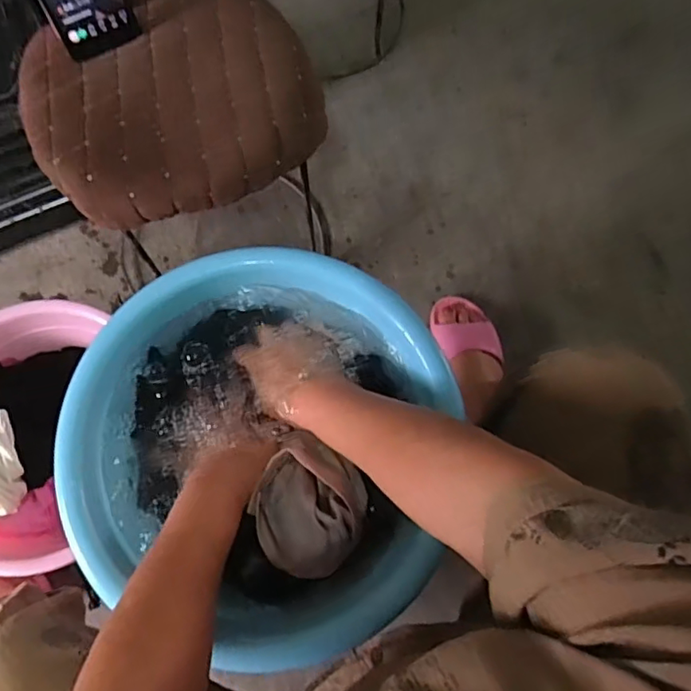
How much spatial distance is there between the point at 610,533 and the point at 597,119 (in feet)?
3.04

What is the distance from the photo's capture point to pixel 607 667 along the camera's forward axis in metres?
0.25

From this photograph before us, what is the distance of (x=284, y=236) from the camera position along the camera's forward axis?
99.9 cm

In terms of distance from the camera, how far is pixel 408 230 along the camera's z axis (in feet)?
3.32

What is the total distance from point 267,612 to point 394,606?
0.11m

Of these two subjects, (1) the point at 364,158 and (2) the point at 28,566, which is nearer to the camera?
(2) the point at 28,566

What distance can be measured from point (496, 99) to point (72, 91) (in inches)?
29.94

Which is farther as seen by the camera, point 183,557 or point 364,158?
point 364,158

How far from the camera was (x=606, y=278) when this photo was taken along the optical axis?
0.95m

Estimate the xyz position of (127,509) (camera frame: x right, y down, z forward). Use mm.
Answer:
(-197, 147, 504)

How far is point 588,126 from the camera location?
3.296 ft

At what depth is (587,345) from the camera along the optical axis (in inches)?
37.81

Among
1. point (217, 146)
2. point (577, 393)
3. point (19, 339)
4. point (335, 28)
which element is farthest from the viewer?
point (335, 28)

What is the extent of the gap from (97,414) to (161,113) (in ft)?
0.97

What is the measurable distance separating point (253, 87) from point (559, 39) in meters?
0.78

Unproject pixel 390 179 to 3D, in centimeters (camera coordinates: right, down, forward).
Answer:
(8.1, -30.3, 101.9)

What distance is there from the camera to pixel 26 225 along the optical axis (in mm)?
908

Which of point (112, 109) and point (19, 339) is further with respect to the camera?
point (19, 339)

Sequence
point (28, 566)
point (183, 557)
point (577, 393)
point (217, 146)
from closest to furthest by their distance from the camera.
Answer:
point (183, 557) < point (577, 393) < point (217, 146) < point (28, 566)

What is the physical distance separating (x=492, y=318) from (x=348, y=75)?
55.1 centimetres

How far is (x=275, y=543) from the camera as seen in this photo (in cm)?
49.1

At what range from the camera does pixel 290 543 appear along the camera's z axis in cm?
48.3

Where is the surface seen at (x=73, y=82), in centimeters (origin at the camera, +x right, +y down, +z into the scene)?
(-27.8, -26.9, 54.0)
